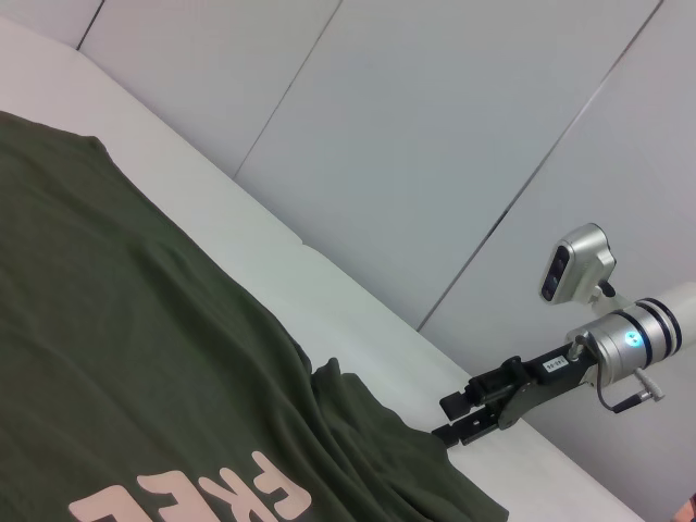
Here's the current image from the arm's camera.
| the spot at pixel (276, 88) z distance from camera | 0.998 meters. |
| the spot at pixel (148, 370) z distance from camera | 0.410 meters. |
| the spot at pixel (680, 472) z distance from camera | 0.795 meters. |
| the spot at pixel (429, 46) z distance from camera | 0.907 meters. |
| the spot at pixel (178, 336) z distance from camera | 0.469 meters. |
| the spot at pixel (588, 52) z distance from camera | 0.830 meters. |
